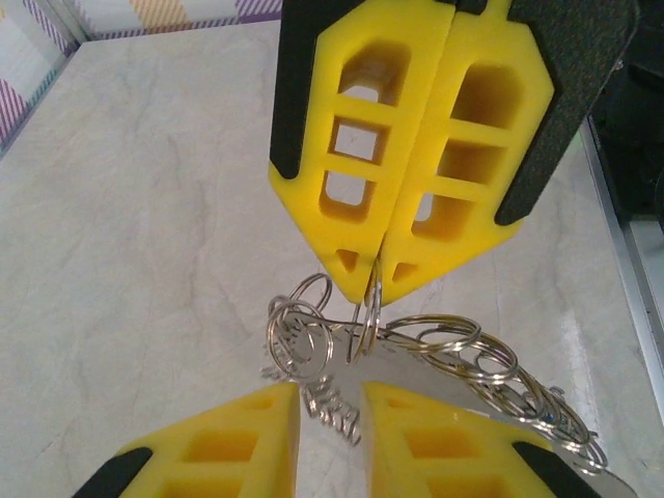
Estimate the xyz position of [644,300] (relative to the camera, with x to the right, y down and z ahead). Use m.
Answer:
(0.240, 0.038, 0.303)

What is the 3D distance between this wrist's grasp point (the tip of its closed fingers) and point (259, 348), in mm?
256

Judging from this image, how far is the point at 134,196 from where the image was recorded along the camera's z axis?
0.461 metres

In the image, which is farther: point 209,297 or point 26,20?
point 26,20

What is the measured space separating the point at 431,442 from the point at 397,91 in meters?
0.062

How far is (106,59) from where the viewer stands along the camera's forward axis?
635 mm

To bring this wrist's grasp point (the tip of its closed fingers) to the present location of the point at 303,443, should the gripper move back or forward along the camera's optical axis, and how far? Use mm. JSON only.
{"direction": "forward", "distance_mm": 201}

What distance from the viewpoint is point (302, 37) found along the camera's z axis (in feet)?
0.216

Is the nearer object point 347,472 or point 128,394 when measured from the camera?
point 347,472

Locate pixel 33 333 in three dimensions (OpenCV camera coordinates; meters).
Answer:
(-0.280, 0.080, 0.387)

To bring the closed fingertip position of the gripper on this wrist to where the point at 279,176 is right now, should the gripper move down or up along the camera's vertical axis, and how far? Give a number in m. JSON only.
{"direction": "up", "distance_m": 0.049}

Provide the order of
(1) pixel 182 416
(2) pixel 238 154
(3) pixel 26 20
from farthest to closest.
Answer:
(3) pixel 26 20, (2) pixel 238 154, (1) pixel 182 416

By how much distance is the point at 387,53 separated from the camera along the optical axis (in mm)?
70

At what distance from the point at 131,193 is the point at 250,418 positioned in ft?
1.486

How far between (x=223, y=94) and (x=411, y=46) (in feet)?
1.698

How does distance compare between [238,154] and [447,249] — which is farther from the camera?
[238,154]

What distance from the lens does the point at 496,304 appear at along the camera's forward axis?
0.322m

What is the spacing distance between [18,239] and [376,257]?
51.8 centimetres

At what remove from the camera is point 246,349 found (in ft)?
1.115

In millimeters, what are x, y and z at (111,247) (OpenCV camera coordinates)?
(-226, -3, 427)

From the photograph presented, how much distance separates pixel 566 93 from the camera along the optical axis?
66 millimetres

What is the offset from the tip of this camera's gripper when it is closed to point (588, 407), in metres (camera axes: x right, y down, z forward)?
(0.177, 0.071, 0.181)

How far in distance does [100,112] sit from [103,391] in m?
0.401

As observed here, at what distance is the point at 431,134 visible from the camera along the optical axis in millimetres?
72

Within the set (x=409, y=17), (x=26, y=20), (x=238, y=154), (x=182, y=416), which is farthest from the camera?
(x=26, y=20)

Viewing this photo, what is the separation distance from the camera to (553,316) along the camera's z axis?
0.309 m

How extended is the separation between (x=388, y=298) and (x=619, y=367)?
10.95 inches
